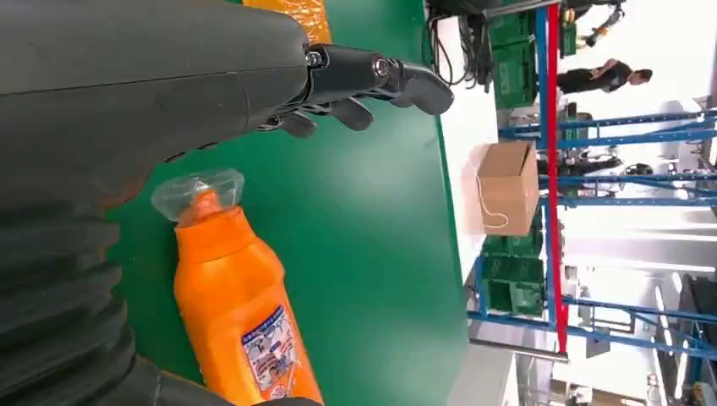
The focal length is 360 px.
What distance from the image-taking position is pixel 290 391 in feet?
0.976

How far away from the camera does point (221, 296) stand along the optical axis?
25.6cm

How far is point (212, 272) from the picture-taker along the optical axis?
0.257 meters

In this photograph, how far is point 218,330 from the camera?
0.846 feet

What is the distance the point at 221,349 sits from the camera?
0.262 metres

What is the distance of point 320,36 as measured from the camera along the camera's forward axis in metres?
0.416
